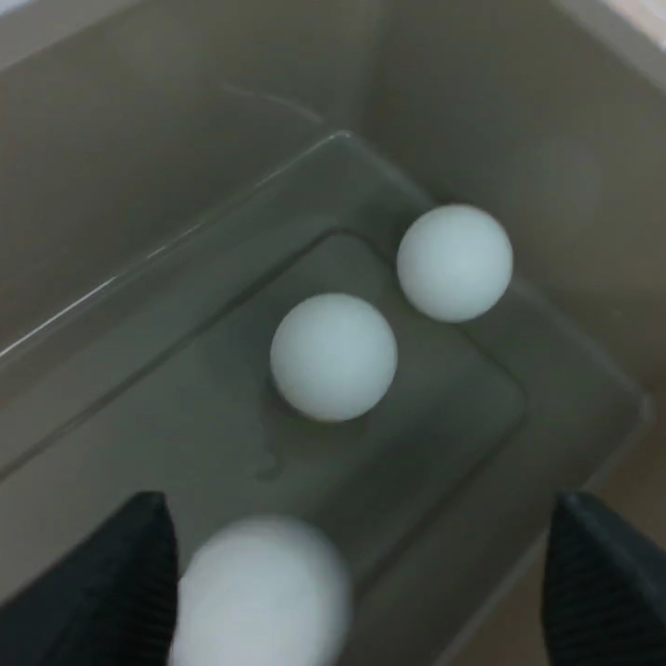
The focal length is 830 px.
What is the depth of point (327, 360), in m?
0.257
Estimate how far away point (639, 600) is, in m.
0.087
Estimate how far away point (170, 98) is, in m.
0.251
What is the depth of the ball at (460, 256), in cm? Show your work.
Physical span ≈ 4.0 cm
Opposite edges: (413, 304), (496, 221)
Span in the image = √((496 - 413)² + (304 - 221)²) = 117 px
Depth = focal length · physical span / span in the image = 830 · 4.0 / 117 = 28.4 cm
